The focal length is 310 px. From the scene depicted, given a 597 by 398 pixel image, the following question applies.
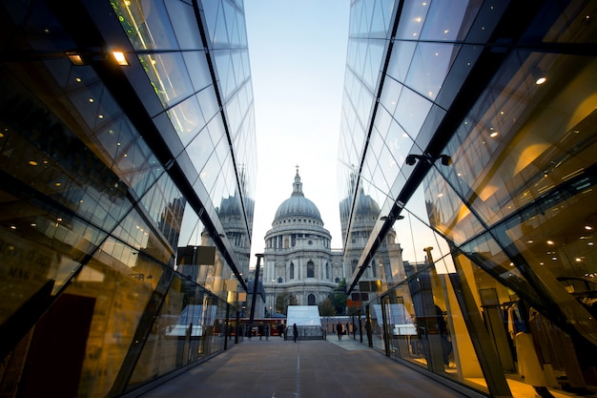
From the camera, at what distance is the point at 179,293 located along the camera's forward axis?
1101 centimetres

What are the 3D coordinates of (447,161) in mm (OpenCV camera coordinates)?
(3807, -949, 7789)

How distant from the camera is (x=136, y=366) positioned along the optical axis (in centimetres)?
766

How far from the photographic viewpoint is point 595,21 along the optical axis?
3.42 metres

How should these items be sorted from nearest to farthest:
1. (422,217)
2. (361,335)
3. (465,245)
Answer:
(465,245), (422,217), (361,335)

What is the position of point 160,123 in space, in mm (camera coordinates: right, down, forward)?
(-3469, -1897, 7688)

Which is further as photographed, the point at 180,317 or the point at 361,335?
the point at 361,335

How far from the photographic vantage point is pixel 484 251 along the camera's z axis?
21.8 ft

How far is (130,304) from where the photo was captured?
759 centimetres

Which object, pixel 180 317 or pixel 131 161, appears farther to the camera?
pixel 180 317

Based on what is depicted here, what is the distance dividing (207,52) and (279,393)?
11098 millimetres

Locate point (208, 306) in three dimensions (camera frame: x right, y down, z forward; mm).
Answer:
(-4607, 5508, 15609)

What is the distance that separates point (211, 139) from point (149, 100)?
571 centimetres

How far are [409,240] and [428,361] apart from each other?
4.28 metres

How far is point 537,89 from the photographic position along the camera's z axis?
14.8ft

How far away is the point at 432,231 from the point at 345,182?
20.6m

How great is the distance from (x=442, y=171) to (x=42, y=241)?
8.72 meters

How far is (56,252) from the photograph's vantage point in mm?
5070

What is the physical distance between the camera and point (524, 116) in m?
4.92

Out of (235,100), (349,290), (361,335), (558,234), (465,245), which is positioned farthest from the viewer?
(349,290)

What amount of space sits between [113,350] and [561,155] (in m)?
9.16

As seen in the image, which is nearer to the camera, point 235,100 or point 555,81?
point 555,81

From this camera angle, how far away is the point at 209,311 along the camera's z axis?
15.8 metres
